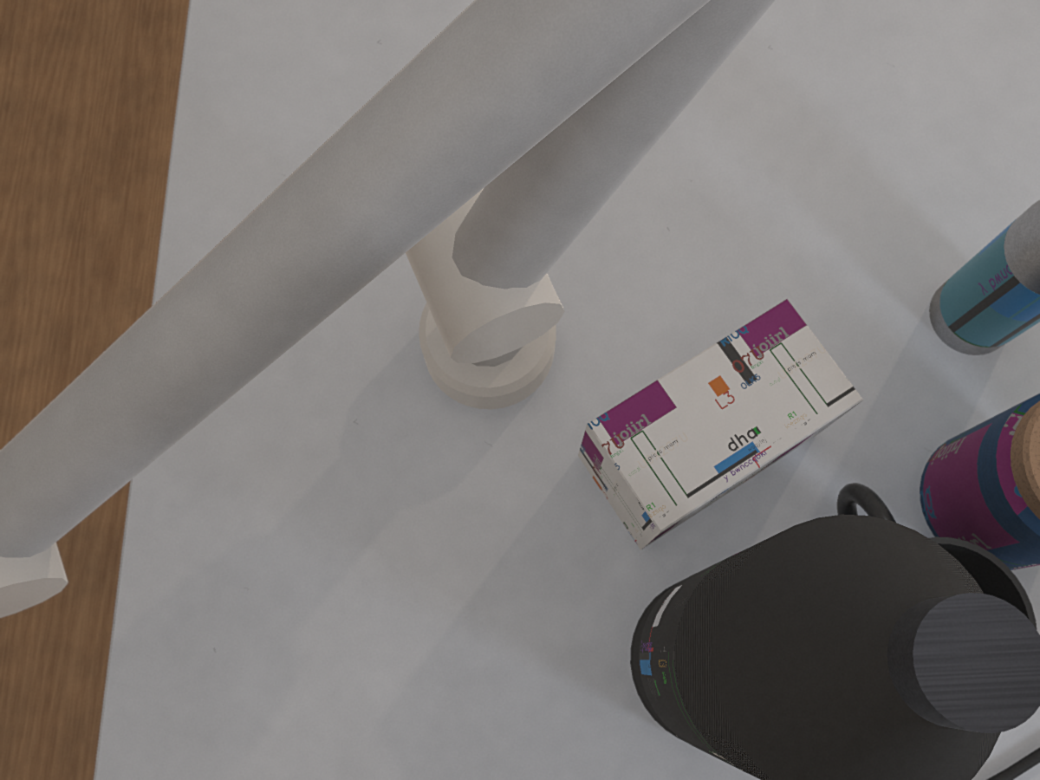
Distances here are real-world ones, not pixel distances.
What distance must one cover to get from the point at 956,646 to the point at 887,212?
0.421 metres

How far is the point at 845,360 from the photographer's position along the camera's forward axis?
1.837ft

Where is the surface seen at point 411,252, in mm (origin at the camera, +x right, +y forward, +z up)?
(-50, 451, 63)

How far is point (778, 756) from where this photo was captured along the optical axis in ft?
0.905

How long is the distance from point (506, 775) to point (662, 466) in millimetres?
181

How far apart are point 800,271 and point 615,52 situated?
1.090 ft

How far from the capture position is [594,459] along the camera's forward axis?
1.662 ft

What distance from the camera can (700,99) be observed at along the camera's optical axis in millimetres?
605

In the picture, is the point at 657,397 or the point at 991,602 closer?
the point at 991,602

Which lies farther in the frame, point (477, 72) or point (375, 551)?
point (375, 551)

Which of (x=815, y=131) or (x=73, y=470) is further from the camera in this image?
(x=815, y=131)

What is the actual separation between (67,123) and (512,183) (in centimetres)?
131.4

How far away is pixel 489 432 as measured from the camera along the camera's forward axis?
1.800ft

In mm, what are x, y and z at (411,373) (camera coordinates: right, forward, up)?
(-62, 558, 9)

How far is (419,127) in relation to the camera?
0.946 feet

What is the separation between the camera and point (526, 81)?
276 mm

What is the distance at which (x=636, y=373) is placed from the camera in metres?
0.558

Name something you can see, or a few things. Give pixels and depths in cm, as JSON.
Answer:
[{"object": "bottle", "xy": [838, 658], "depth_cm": 25.0}]
